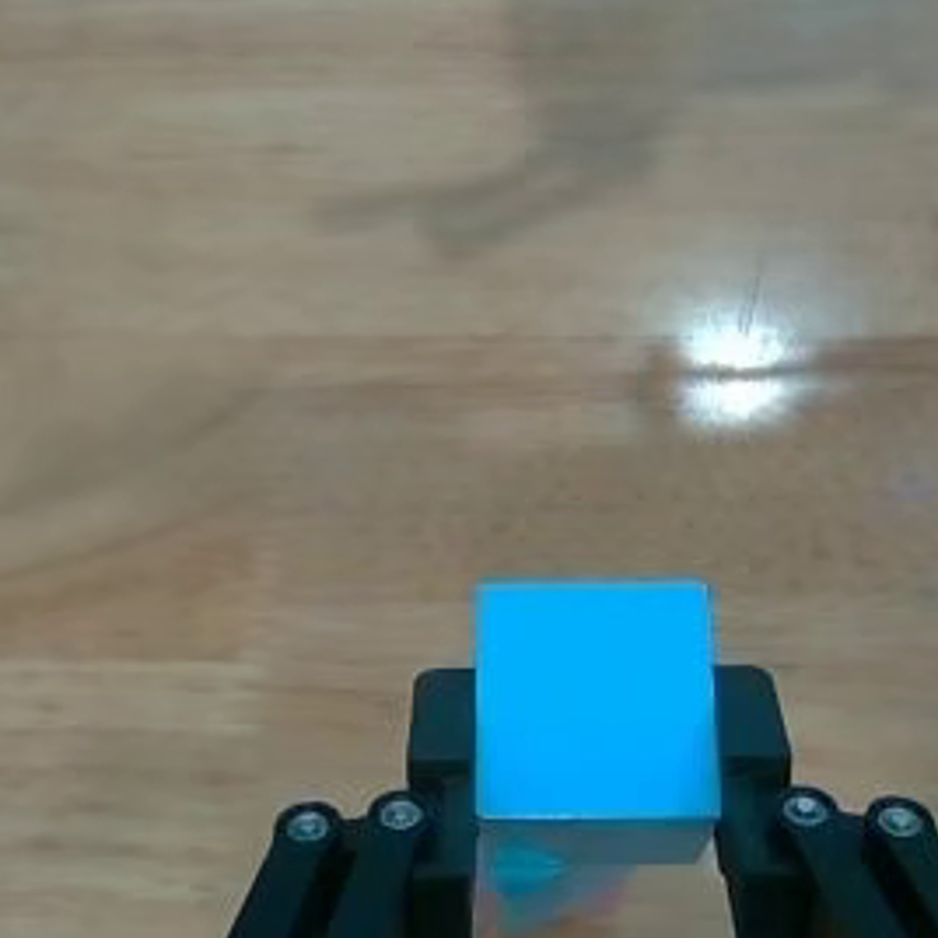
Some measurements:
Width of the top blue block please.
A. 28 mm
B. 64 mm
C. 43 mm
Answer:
A
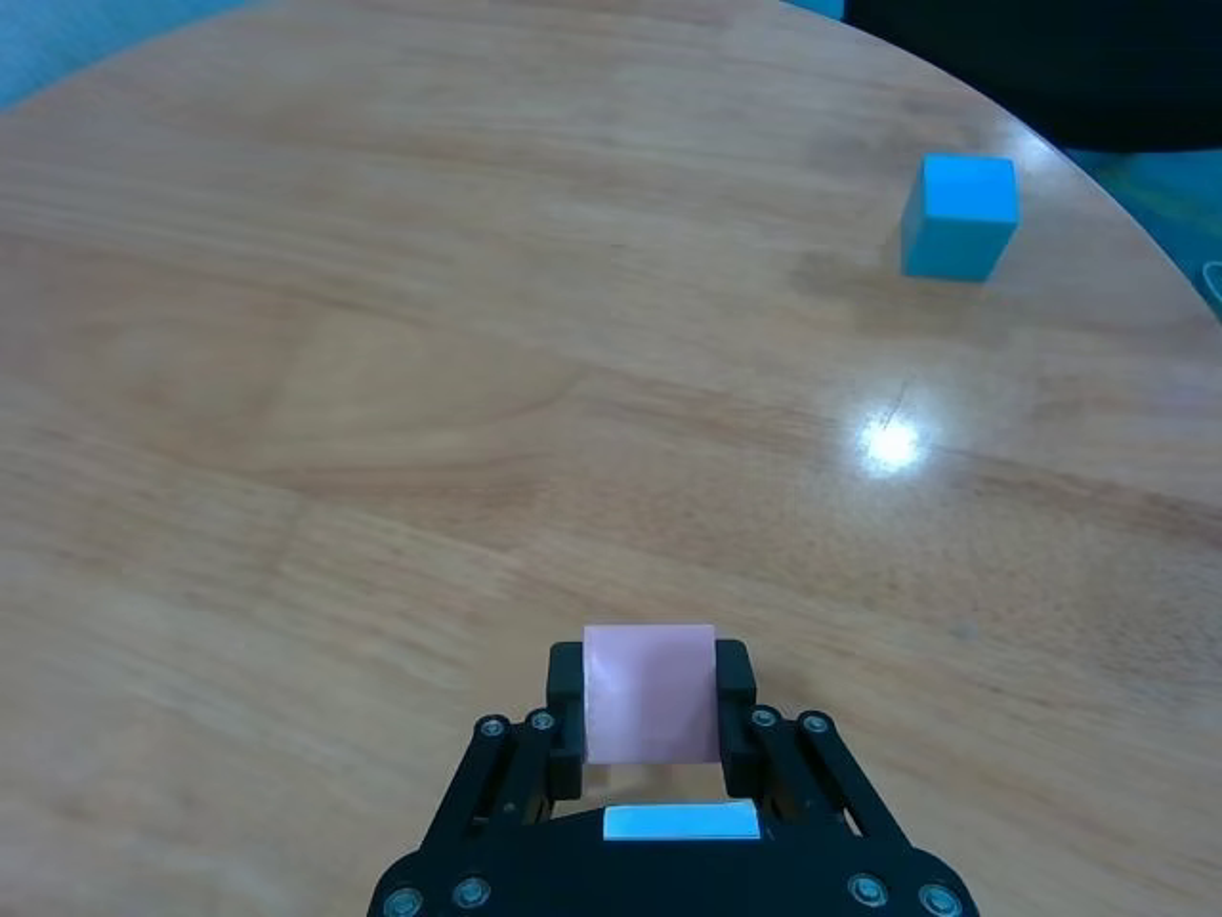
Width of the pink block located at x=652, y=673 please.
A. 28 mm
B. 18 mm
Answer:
A
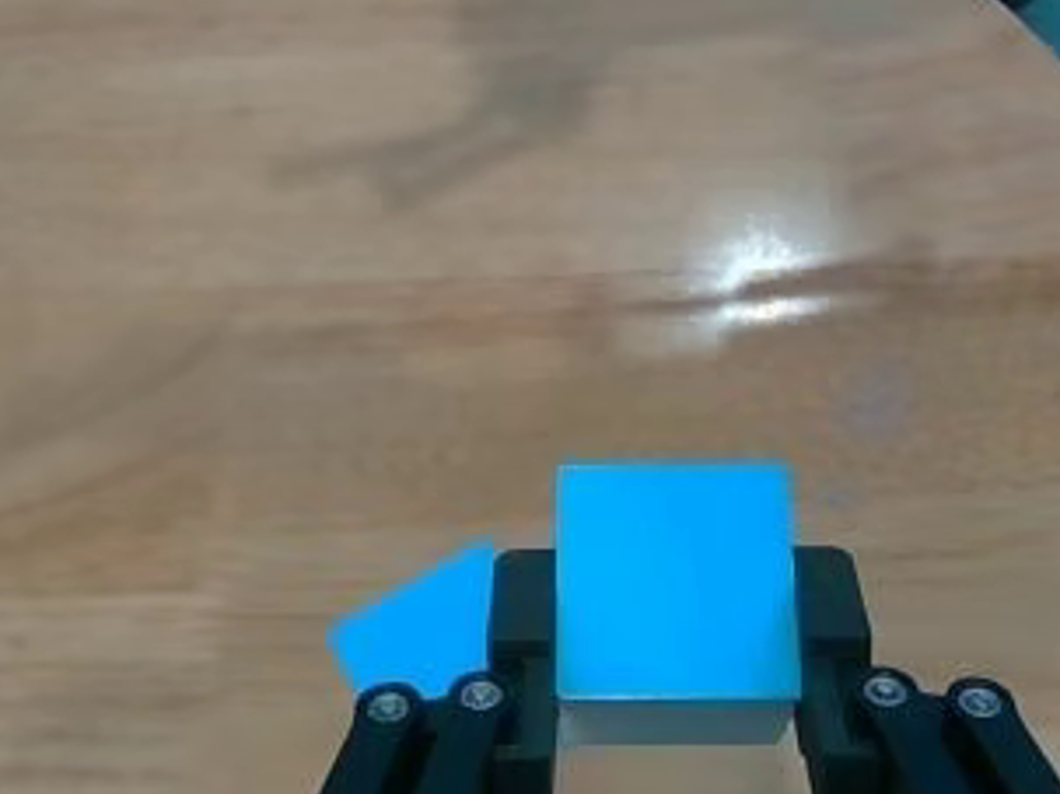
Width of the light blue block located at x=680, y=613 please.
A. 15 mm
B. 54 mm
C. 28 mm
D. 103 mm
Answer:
C
